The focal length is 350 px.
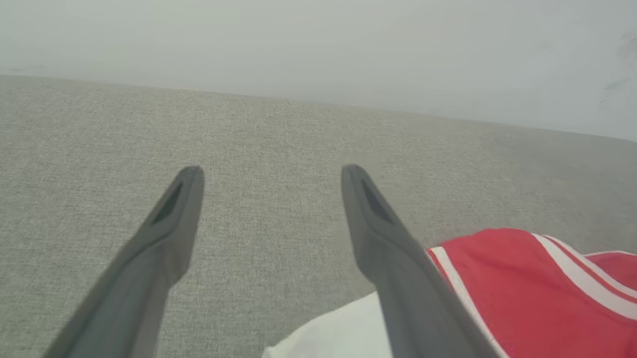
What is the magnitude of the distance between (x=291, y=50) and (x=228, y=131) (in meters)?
0.29

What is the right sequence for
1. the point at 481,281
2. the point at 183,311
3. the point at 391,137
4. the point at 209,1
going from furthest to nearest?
the point at 209,1 > the point at 391,137 > the point at 481,281 > the point at 183,311

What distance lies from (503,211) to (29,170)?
38.2cm

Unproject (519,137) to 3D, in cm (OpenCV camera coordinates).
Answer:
(25.0, -5.2, 45.4)

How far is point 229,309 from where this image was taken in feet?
0.64

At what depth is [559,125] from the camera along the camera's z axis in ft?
2.47

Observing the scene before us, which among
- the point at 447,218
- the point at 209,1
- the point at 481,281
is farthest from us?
the point at 209,1

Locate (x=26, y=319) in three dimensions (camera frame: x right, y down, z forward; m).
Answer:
(-0.149, 0.073, 0.165)

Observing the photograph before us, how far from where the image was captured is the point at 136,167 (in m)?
0.26

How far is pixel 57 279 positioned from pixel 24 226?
5.0 centimetres

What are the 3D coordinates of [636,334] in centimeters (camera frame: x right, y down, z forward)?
(19.2, 9.4, 22.5)

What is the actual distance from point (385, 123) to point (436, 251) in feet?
0.67

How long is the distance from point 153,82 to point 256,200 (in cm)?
41.3

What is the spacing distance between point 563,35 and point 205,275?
711mm

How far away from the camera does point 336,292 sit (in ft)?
0.72

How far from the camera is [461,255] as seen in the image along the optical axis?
0.803ft

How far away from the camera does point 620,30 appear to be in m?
0.63

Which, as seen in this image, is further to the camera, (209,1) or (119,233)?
(209,1)

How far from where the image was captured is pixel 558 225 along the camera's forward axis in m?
0.32

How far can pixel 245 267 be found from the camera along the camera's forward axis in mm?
217

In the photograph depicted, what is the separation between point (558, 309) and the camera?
9.17 inches

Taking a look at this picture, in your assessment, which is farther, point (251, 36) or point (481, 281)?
point (251, 36)

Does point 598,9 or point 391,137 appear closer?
point 391,137
